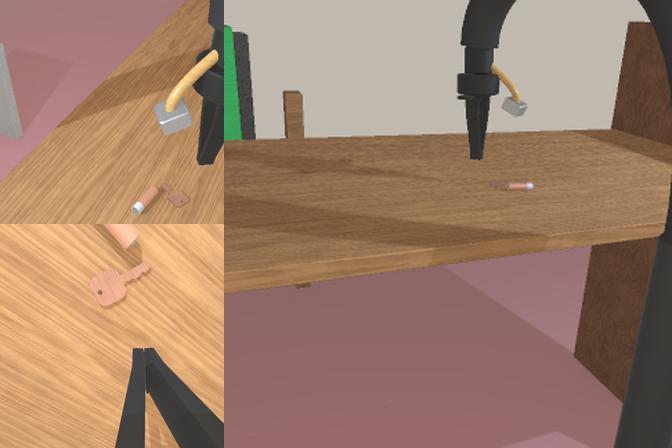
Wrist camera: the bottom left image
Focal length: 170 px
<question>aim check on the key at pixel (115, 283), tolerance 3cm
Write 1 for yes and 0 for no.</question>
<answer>0</answer>
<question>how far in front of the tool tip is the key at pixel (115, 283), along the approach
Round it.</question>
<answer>That'd be 0.05m.</answer>
